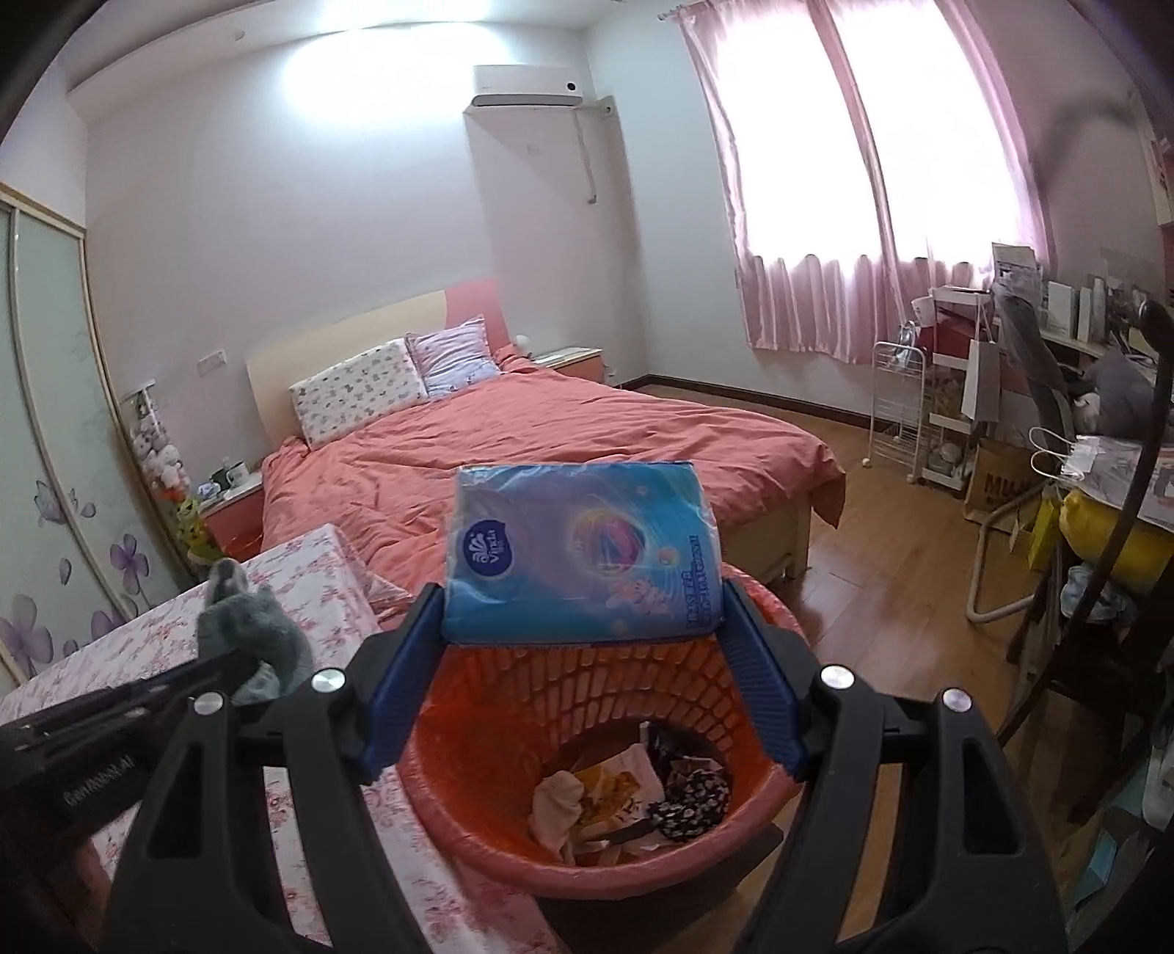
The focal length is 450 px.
How long is it, the blue tissue pack at (580, 551)? (Unit: centimeters) Answer in a sentence.
It's 7.3 centimeters long.

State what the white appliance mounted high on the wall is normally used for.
Cooling or heating the room

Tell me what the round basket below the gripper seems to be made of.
It seems to be made of plastic.

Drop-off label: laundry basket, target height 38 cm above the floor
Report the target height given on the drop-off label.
38 cm

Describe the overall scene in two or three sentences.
This is a bedroom with a wood-look floor, a large bed, pink curtains over a bright window and a wall-mounted air conditioner. In the foreground, a gripper holds a pack of tissues above a round orange-red basket with a few items in it. A cluttered desk area and a white rolling rack stand on the right, and sliding wardrobe doors with purple flowers are on the left.

